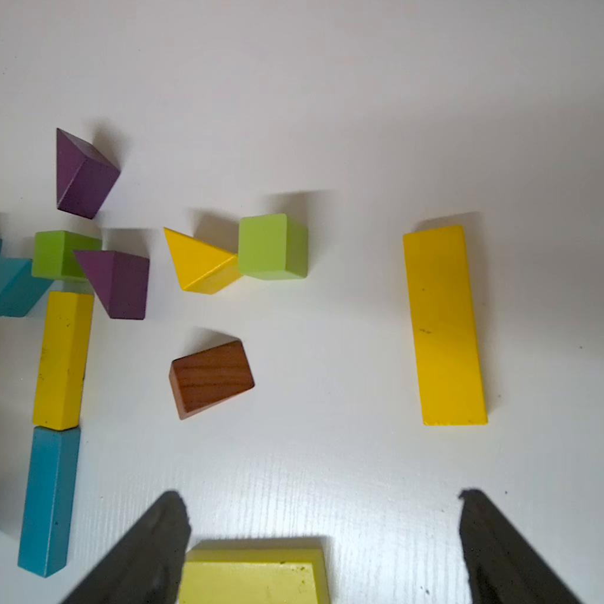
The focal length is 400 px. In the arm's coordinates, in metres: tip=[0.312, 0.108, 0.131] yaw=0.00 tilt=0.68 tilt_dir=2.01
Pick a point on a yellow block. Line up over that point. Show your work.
Yellow block: at (255, 584)
Where the gripper would land: (395, 425)
Error right in the picture ≈ -0.076 m
Error up in the picture ≈ -0.081 m
Picture right, in the arm's axes = (cos(yaw), sin(yaw)) = (cos(0.00), sin(0.00)) = (1.000, 0.000)
Picture up, in the arm's axes = (-sin(yaw), cos(yaw)) = (0.000, 1.000)
Move = error right * picture right + error up * picture up = -0.076 * (1.000, 0.000) + (-0.081) * (0.000, 1.000) = (-0.076, -0.081) m
New position = tip + move = (0.312, 0.108) + (-0.076, -0.081) = (0.236, 0.027) m
Length of the move = sqrt((-0.076)^2 + (-0.081)^2) = 0.111 m
Lined up to begin with (within 0.02 m)? 0.111 >= 0.02, so no
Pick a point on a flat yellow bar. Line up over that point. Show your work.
Flat yellow bar: at (445, 322)
Where the gripper would land: (395, 425)
Error right in the picture ≈ 0.028 m
Error up in the picture ≈ 0.050 m
Picture right, in the arm's axes = (cos(yaw), sin(yaw)) = (cos(0.00), sin(0.00)) = (1.000, 0.000)
Picture up, in the arm's axes = (-sin(yaw), cos(yaw)) = (0.000, 1.000)
Move = error right * picture right + error up * picture up = 0.028 * (1.000, 0.000) + 0.050 * (0.000, 1.000) = (0.028, 0.050) m
New position = tip + move = (0.312, 0.108) + (0.028, 0.050) = (0.340, 0.158) m
Length of the move = sqrt(0.028^2 + 0.050^2) = 0.057 m
Lined up to begin with (within 0.02 m)? 0.057 >= 0.02, so no
